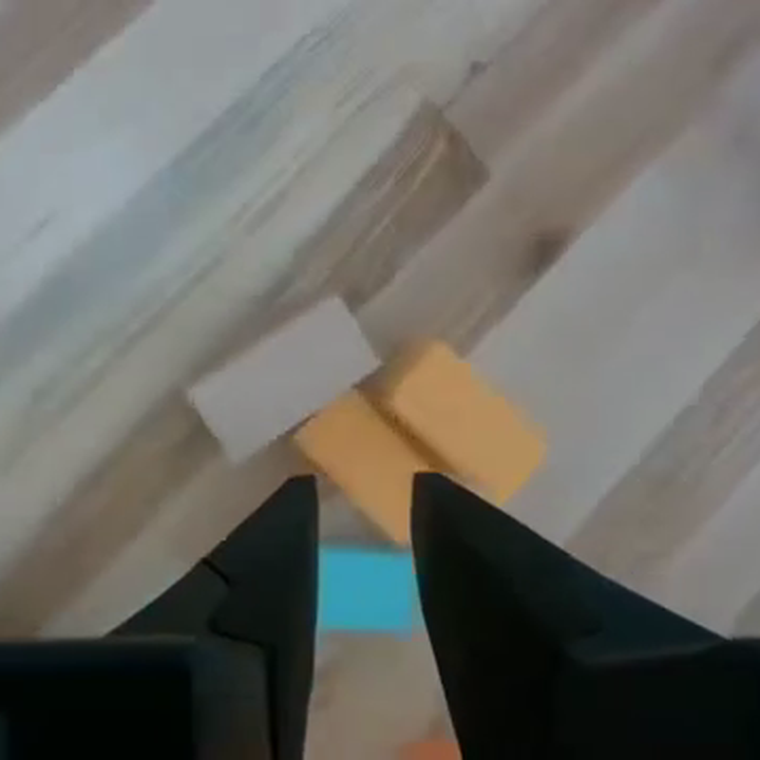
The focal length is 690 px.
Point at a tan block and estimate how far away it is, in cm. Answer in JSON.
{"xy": [279, 374], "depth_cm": 23.4}
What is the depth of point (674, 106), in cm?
28.9
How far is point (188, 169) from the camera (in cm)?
24.9
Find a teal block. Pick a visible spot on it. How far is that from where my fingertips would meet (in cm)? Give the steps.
Where the fingertips would meet: at (363, 507), depth ~ 11.0 cm
Teal block: at (362, 587), depth ~ 25.9 cm
Forward = object depth - fingertip depth = 25.9 - 11.0 = 14.9 cm
Right of the fingertips ~ 1.3 cm
Down from the fingertips ~ 5.7 cm
Distance = sqrt(forward**2 + right**2 + down**2) = sqrt(14.9**2 + 1.3**2 + 5.7**2) = 16.0 cm
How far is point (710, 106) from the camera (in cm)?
29.3
